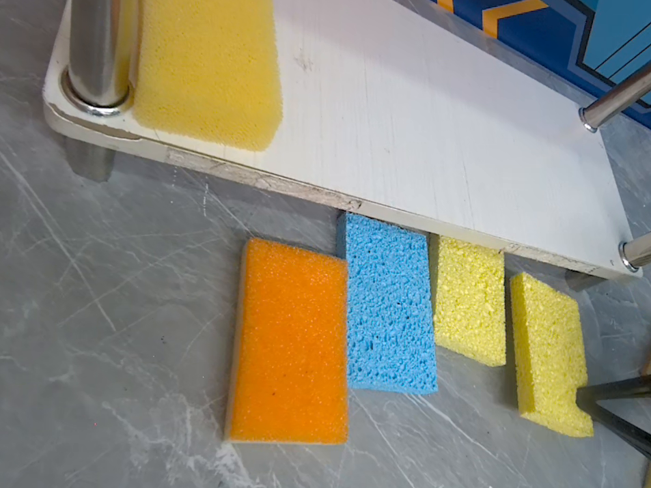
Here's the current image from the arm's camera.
Please work out how wide the orange sponge at column 291, row 335 is. [cm] A rough figure will do. Digits only.
=> 7
Tell me how far into the scene the thick yellow sponge at column 546, row 335 sits, measured from the camera. [cm] A rough figure will do. Digits only.
=> 40
I'm curious how long the orange sponge at column 291, row 335 is. [cm] A rough figure will do. Digits only.
=> 11
